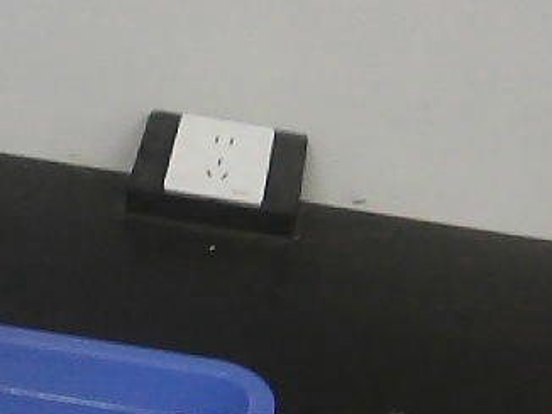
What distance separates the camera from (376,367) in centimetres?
57.7

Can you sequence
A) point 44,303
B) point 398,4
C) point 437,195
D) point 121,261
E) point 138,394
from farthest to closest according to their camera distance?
point 437,195 → point 398,4 → point 121,261 → point 44,303 → point 138,394

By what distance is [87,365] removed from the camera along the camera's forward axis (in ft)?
1.615

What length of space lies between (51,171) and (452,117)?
1.247 ft

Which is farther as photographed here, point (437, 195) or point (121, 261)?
point (437, 195)

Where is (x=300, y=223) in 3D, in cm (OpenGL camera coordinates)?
(2.4, -1.6, -77.8)

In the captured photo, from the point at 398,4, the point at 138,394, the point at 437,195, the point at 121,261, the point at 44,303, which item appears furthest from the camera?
the point at 437,195

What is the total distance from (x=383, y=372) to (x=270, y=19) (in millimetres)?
354

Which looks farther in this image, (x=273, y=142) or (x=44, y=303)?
(x=273, y=142)

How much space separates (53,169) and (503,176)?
16.95 inches

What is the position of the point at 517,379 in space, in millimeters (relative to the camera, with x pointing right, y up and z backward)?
(172, -123, -587)

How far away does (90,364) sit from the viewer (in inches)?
19.37

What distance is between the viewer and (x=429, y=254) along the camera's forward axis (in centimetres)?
75.1

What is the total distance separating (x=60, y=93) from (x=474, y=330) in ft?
1.468

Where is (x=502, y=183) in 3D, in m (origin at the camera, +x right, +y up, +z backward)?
(0.220, 0.023, -0.811)

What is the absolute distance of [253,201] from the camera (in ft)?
2.415

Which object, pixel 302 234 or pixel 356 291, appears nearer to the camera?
pixel 356 291

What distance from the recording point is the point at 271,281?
66.8cm

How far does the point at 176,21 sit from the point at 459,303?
358 mm

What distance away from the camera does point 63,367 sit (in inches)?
19.40

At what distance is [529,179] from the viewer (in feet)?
2.651

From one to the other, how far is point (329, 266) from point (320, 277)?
0.026 m

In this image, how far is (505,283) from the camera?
719 millimetres
